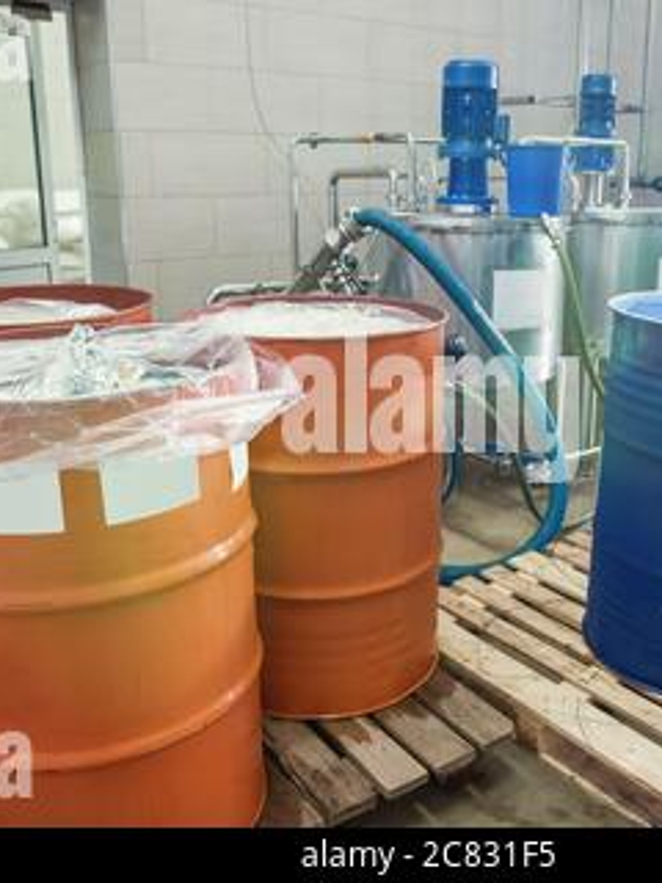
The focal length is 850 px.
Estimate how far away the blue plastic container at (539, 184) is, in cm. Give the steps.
Endpoints: (535, 141), (535, 217)
Real size ≈ 27.3 cm
Size in pixels = 217 − 141 = 76 px
Distance from the camera = focal length × real size / size in pixels = 850 × 27.3 / 76 = 305.3 cm
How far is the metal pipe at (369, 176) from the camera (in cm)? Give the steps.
Endpoints: (327, 197), (402, 197)
Real size ≈ 31.0 cm
Size in pixels = 402 − 327 = 75 px
Distance from the camera = focal length × real size / size in pixels = 850 × 31.0 / 75 = 351.3 cm
